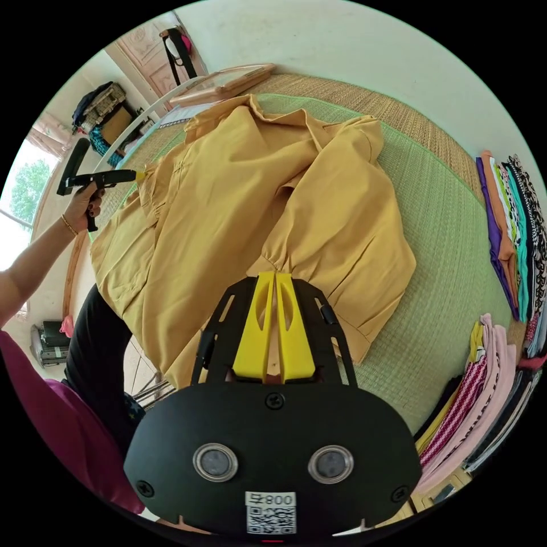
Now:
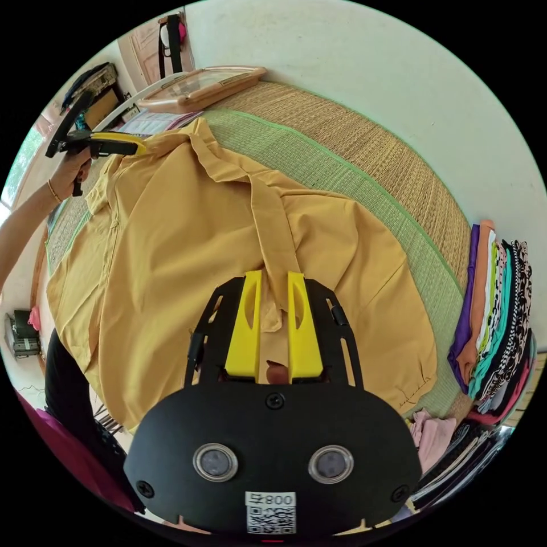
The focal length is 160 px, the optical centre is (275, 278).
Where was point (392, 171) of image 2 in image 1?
[393, 117]
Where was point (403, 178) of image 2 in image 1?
[402, 121]
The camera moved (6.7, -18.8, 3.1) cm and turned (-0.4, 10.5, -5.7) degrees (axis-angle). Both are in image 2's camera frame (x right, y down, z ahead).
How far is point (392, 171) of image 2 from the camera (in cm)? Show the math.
Match in image 1: (393, 117)
Lens distortion: too large to triangulate
Depth ≈ 26.6 cm
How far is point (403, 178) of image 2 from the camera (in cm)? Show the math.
Match in image 1: (402, 121)
Lens distortion: too large to triangulate
Depth ≈ 26.4 cm
